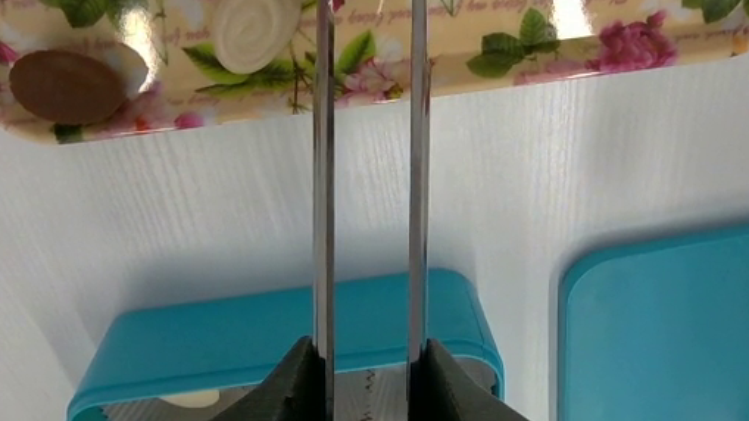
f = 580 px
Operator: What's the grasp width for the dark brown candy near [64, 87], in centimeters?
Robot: 2.4
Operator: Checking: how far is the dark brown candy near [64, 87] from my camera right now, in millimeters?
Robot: 197
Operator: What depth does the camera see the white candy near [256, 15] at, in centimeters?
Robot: 19.3
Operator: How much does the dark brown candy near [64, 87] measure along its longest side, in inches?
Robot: 1.4
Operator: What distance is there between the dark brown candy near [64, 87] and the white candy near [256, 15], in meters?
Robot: 0.071
